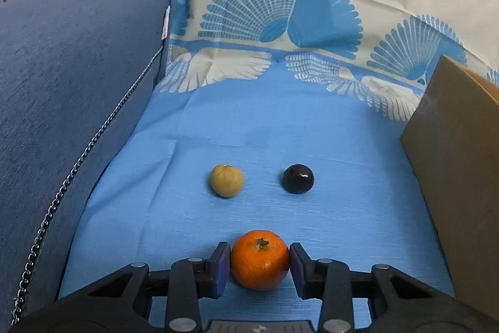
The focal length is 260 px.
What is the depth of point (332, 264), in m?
0.100
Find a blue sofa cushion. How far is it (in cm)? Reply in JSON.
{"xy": [57, 108], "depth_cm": 13.0}
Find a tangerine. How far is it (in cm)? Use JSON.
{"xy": [260, 258], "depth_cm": 14.0}
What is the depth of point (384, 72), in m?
0.425
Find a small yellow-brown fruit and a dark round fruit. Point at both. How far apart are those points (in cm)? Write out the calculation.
Small yellow-brown fruit: at (227, 181), depth ~ 20.1 cm
Dark round fruit: at (298, 178), depth ~ 21.8 cm
Gap in the image plane ~ 5.7 cm
Depth gap = 21.8 - 20.1 = 1.7 cm
Straight-line distance = sqrt(gap in the image plane**2 + depth gap**2) = sqrt(5.7**2 + 1.7**2) = 5.9 cm
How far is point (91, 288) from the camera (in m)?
0.069
